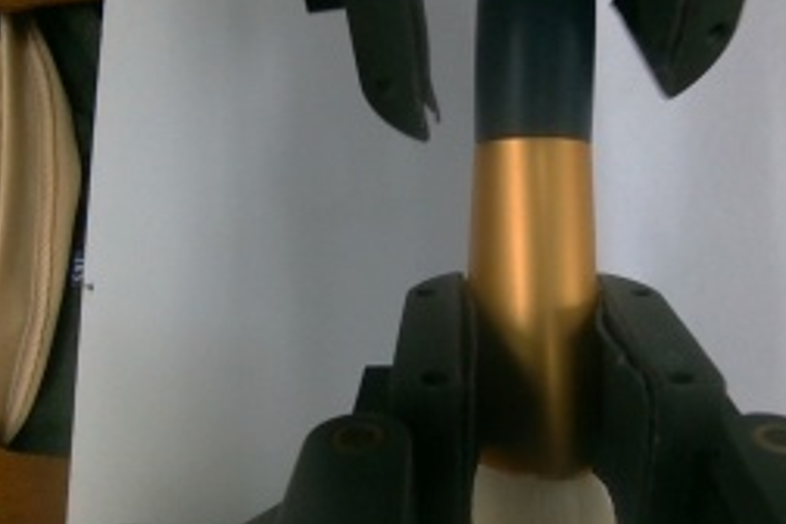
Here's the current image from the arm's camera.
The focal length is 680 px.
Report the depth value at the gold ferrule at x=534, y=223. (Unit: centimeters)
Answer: About 8.1 centimeters.
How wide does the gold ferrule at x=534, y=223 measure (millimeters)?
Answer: About 15 millimeters.
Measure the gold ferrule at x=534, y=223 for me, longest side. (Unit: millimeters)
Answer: About 40 millimeters.
